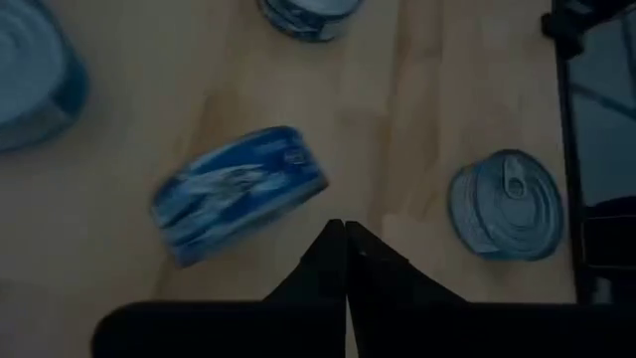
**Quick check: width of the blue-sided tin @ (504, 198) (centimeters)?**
approx. 8.9 centimeters

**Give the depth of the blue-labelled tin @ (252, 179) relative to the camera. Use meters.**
approx. 0.138 meters

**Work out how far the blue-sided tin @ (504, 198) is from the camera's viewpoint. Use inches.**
approx. 9.5 inches

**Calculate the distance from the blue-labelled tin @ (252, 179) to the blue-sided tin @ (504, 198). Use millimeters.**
approx. 198 millimeters

